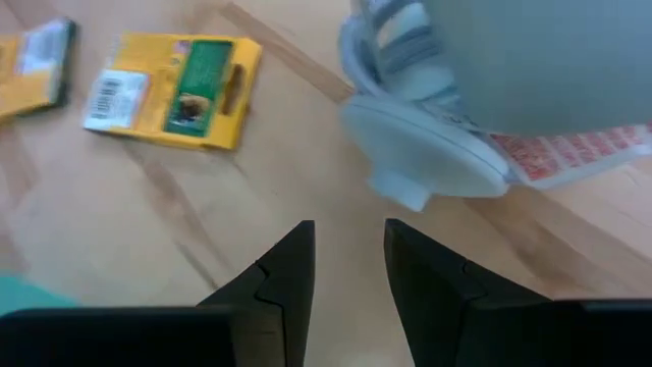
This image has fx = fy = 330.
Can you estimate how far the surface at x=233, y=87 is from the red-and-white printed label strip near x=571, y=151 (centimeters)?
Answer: 16.8
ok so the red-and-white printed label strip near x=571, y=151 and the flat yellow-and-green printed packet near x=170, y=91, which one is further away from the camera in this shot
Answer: flat yellow-and-green printed packet
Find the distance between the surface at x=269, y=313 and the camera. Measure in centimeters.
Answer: 5.4
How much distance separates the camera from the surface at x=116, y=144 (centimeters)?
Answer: 22.0
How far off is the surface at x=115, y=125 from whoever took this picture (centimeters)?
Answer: 21.0
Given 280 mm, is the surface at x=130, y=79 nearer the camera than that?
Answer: yes
